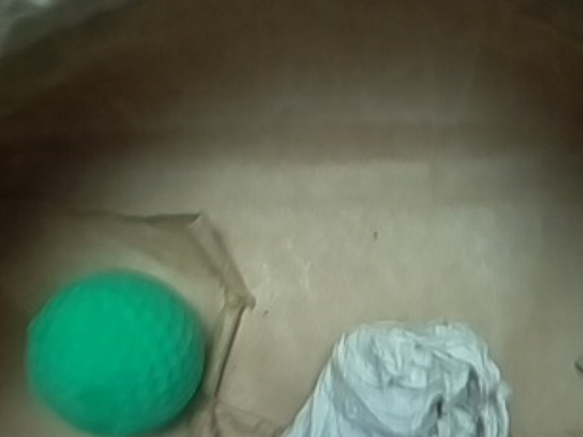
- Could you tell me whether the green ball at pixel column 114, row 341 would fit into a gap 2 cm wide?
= no
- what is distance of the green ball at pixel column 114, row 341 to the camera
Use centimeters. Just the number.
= 13.9
